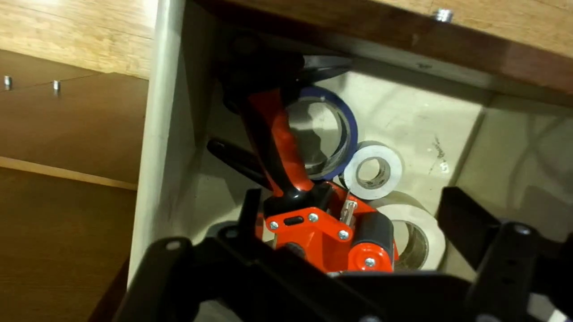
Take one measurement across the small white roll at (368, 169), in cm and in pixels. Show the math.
True size ≈ 5.7 cm
Edges: (350, 158), (396, 186)
Apparent size = sqrt((396 - 350)^2 + (186 - 158)^2) = 54 px
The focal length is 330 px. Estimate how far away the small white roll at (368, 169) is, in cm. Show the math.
Distance from the camera = focal length * true size / apparent size = 330 * 5.7 / 54 = 34.8 cm
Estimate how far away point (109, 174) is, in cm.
38.9
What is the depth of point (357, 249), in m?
0.258
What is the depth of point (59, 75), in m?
0.826
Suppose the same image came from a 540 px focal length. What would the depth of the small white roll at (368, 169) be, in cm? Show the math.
Distance from the camera = focal length * true size / apparent size = 540 * 5.7 / 54 = 57.0 cm
